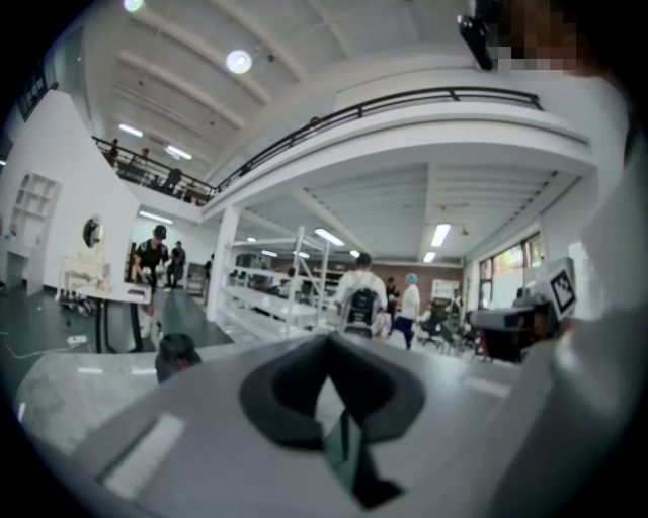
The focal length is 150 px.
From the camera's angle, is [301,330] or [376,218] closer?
[301,330]

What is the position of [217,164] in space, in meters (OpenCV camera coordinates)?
(-4.401, -3.896, 4.839)

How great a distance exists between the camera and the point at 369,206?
271.4 centimetres

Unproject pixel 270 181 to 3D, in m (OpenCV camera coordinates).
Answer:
(-0.779, -1.123, 1.978)

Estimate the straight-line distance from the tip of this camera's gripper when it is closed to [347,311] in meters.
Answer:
1.540

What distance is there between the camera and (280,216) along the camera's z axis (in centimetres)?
373.4

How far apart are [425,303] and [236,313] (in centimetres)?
621.2

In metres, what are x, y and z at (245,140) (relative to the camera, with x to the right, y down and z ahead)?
(-2.443, -3.681, 3.646)

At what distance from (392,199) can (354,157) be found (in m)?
1.357

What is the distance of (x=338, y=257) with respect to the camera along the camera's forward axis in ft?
22.140

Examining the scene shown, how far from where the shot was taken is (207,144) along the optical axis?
4356mm

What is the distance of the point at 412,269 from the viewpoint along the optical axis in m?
5.704

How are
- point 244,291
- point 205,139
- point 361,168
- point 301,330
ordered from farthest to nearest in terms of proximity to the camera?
1. point 205,139
2. point 244,291
3. point 301,330
4. point 361,168

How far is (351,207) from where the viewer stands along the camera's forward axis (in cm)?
286.1

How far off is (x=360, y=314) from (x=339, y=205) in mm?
2089

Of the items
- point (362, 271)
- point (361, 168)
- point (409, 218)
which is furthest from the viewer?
point (409, 218)

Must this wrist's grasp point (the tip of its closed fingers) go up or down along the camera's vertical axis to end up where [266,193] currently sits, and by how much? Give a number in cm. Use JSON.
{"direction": "up", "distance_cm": 106.9}

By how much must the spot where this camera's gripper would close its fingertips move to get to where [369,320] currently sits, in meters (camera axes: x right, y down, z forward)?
(0.467, 0.605, 1.441)

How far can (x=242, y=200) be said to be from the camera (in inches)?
96.27

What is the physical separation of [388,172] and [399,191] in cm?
46.8

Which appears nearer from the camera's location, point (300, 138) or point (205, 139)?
point (300, 138)

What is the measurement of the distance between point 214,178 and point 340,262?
22.890 ft

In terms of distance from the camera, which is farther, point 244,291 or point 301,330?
point 244,291

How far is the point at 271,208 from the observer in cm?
337.2

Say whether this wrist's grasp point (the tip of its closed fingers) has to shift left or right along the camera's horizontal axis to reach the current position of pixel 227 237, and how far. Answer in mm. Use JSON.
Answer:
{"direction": "left", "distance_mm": 1922}

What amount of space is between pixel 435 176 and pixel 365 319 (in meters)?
1.779

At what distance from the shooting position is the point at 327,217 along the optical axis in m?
3.081
